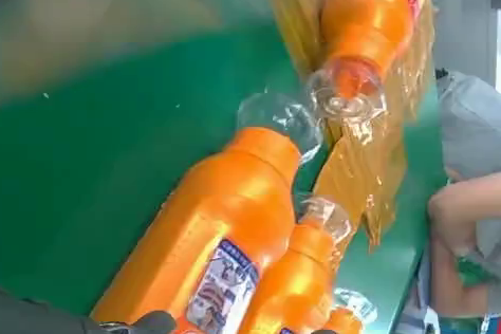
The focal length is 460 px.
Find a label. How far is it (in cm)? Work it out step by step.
Position in the image: (219, 302)
Endpoints: (205, 333), (243, 252)
Apparent size = √((243 - 205)² + (333 - 252)²) = 89 px
Physical size ≈ 5.0 cm
Distance = focal length × physical size / apparent size = 460 × 5.0 / 89 = 25.8 cm
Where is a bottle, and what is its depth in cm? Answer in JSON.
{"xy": [284, 317], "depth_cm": 33.8}
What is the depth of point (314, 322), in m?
0.35
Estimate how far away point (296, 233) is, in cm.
37.3
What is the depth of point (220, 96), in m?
0.32
